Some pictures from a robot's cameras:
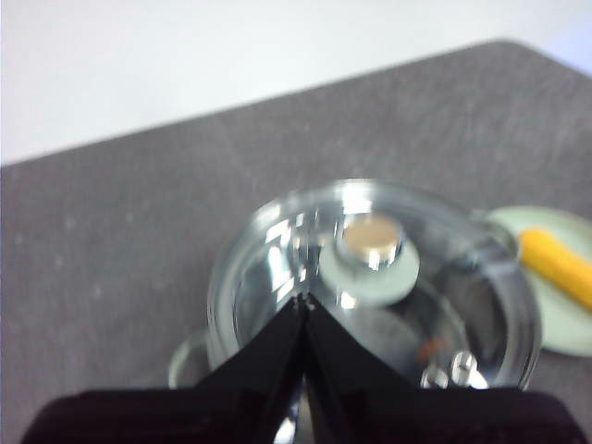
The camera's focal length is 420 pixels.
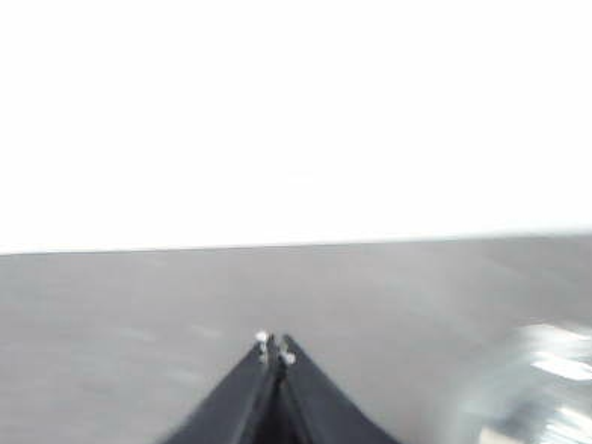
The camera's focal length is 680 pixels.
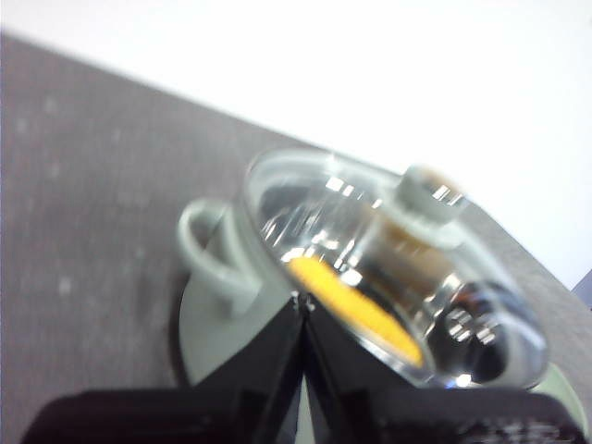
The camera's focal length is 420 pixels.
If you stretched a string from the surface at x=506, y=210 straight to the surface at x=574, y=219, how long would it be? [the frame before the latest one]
7.9 cm
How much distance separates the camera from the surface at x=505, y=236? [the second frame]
80.8 cm
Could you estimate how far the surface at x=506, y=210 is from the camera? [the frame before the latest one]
87.7 cm
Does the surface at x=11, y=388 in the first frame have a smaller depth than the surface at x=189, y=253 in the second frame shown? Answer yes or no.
yes
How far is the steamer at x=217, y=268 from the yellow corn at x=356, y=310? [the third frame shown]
12.7 cm
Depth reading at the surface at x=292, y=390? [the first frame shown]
10.5 cm
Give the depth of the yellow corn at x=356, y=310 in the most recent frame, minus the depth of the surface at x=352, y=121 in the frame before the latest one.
-51.6 cm
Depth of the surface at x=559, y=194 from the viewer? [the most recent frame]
121.1 cm
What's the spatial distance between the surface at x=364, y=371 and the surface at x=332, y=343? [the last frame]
1.3 cm
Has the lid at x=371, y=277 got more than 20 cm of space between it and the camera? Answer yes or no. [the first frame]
yes
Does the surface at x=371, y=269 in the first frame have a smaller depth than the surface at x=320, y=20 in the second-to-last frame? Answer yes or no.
yes
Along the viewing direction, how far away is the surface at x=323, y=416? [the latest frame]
9.1 cm
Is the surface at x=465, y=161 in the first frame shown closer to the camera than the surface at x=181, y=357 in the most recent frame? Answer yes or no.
no
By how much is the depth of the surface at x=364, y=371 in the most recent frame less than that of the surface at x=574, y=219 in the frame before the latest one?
76.5 cm
